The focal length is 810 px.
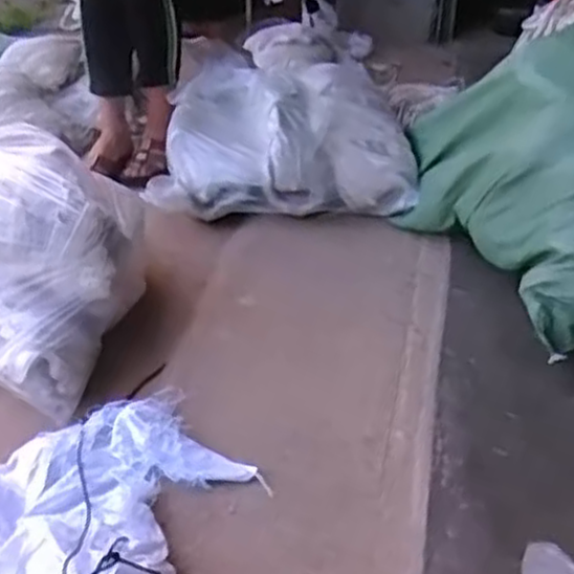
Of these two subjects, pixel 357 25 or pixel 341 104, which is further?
pixel 357 25

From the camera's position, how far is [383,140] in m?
1.59

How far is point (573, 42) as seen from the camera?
4.015 feet

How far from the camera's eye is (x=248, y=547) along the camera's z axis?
97.3 centimetres

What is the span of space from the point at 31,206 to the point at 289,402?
1.593ft

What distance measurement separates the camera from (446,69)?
243.0cm

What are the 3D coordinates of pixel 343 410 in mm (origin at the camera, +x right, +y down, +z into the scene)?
(81, 179, 1174)

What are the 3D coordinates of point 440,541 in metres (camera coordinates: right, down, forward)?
(0.184, 0.305, 0.965)

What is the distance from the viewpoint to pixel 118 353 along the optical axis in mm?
1402

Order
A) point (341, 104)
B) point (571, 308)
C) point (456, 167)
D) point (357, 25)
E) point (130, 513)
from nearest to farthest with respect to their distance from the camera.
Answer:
point (130, 513) → point (571, 308) → point (456, 167) → point (341, 104) → point (357, 25)

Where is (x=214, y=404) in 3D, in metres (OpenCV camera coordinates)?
(-0.107, 0.173, 1.178)

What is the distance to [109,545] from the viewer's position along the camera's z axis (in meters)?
0.89

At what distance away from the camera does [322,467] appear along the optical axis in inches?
42.46

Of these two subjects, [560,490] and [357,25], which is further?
[357,25]

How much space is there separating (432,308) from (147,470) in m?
0.58

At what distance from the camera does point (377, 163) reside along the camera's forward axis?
61.25 inches

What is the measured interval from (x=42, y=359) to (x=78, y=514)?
27.2cm

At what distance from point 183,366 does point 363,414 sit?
300mm

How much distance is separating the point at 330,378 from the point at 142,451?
318 millimetres

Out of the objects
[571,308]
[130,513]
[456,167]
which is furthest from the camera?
[456,167]

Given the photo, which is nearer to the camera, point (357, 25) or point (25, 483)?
point (25, 483)

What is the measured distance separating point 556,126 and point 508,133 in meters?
0.11

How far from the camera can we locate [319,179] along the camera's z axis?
5.163 feet
